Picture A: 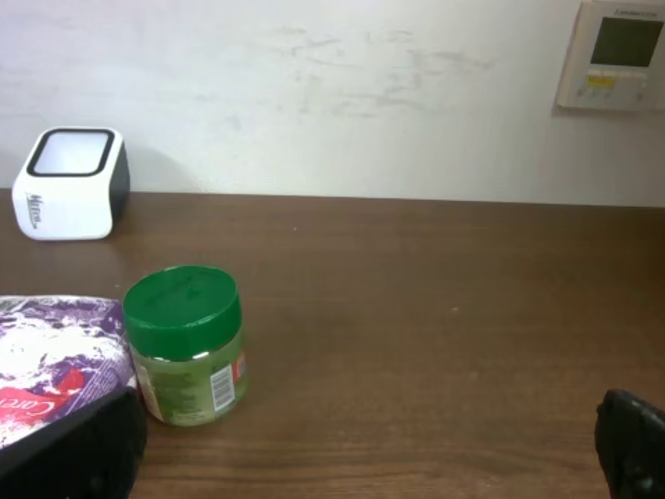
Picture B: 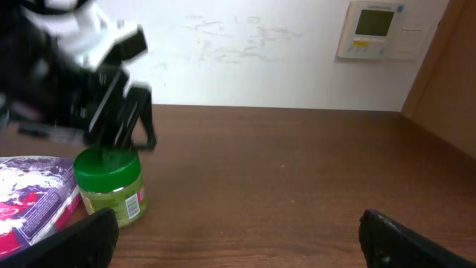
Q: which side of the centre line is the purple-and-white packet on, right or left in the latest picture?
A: left
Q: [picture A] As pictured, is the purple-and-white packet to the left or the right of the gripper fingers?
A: left
